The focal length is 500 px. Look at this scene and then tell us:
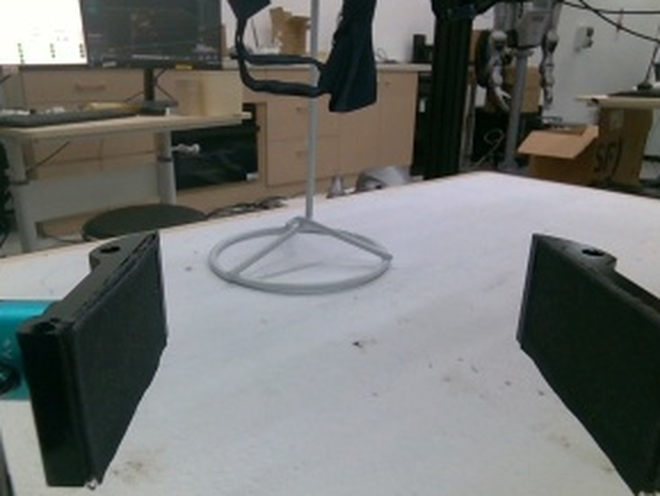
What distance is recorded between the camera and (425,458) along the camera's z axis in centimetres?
19.0

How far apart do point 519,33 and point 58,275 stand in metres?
3.56

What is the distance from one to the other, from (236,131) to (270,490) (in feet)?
9.62

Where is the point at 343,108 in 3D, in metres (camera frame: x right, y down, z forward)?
(0.008, -0.084, 0.299)

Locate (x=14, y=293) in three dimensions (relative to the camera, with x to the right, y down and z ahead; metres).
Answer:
(-0.207, 0.030, 0.310)

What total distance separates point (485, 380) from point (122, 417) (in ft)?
0.64

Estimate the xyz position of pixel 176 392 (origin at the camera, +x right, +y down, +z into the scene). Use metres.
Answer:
(-0.070, 0.065, 0.221)

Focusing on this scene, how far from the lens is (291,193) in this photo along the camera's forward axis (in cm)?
329.7

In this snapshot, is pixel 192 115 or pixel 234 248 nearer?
pixel 234 248

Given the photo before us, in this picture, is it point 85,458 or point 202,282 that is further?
point 202,282

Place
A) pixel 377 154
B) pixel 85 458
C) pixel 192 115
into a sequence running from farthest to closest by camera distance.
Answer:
pixel 377 154 → pixel 192 115 → pixel 85 458

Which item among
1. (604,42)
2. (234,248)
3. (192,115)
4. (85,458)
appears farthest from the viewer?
(604,42)

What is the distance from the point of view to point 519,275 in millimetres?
364

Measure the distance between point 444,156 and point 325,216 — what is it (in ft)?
3.93

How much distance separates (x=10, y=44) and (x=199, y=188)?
148.6 cm

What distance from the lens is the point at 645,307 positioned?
0.07m

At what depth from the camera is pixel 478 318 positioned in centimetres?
29.8

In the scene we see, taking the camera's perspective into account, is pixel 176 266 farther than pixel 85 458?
Yes

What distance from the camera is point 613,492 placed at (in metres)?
0.18

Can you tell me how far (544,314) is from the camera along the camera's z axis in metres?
0.10

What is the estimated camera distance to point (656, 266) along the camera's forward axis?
388 mm

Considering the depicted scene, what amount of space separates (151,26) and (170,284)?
1.77 m

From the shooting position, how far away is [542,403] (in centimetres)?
22.3
